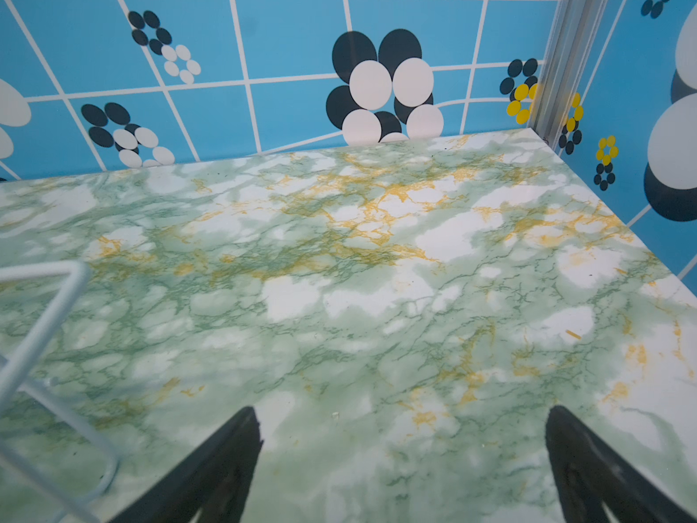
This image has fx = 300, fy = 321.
[INFO] estimated depth of pixel (528,169): 31 centimeters.
[INFO] pixel (197,503) vs pixel (618,482) closest: Pixel (618,482).
[INFO] pixel (681,93) → pixel (462,387) length: 32 centimeters.
